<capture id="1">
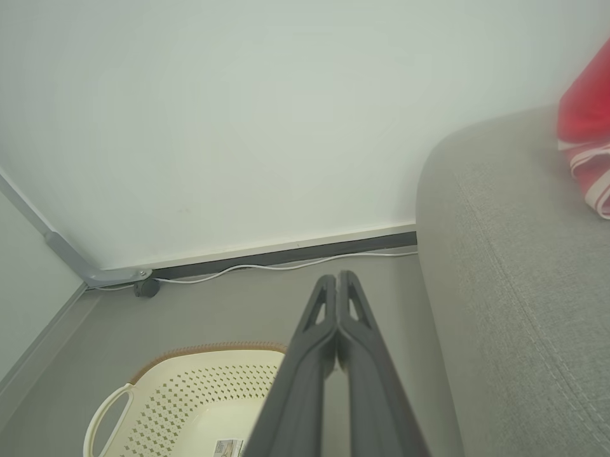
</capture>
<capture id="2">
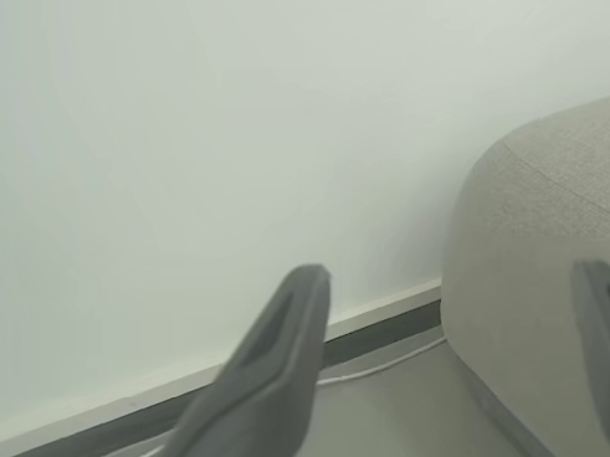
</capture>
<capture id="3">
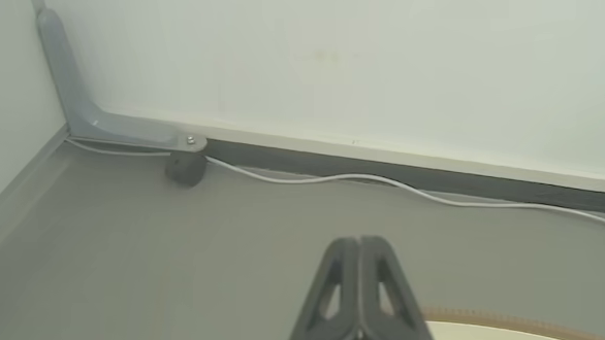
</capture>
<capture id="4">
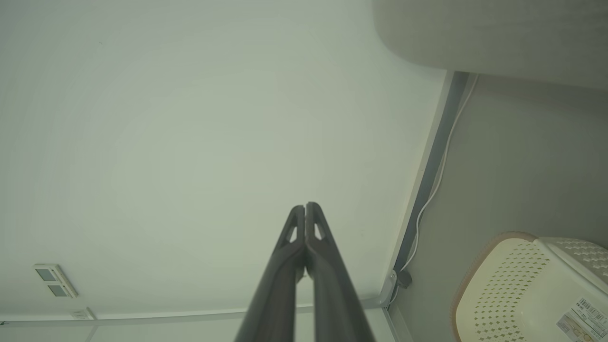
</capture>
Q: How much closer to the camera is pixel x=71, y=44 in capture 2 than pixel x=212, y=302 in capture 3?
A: 0.143 m
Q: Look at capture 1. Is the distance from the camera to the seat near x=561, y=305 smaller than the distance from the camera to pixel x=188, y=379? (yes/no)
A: yes
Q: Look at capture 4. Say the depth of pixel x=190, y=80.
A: 0.559 m
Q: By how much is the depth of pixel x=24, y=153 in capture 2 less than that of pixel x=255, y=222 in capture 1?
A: 0.295 m
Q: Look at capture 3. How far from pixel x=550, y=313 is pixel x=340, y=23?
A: 0.490 m
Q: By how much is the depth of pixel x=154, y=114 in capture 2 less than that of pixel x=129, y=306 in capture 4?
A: 0.351 m
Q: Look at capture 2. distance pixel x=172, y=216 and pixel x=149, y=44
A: 0.163 m
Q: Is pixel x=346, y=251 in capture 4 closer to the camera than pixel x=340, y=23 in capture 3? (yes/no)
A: no
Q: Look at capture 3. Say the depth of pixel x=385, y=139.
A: 0.812 m
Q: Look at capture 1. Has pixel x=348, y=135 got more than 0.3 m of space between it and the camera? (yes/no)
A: yes
